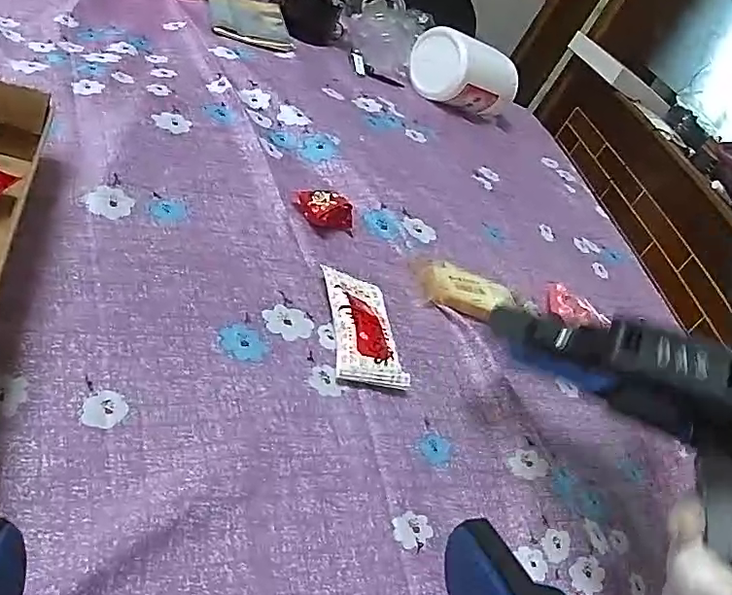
Prompt: Range to the spot at pixel [554, 37], in centimeters? Answer in a sentence.
Response: It's 164.4 centimetres away.

Prompt: What is the distance between the camera and the spot at pixel [96, 523], in centimeters? Tell me briefly.
Response: About 17.0 centimetres from the camera.

Prompt: What's the camera's distance to the spot at pixel [8, 267], in centimeters? Tell me briefly.
Response: Around 22.0 centimetres.

Prompt: Estimate how far the spot at pixel [461, 432] lies from the spot at pixel [685, 55] in the physical scene. Answer in centimeters. Answer in a sentence.
Response: I get 158.3 centimetres.

Prompt: Tell which is farther away: the spot at pixel [685, 55] or the spot at pixel [461, 432]. Tell me briefly.
Response: The spot at pixel [685, 55].

Prompt: Which object, the spot at pixel [65, 347] or the spot at pixel [382, 375], has more distance to the camera? Answer in a sentence.
Response: The farther one is the spot at pixel [382, 375].

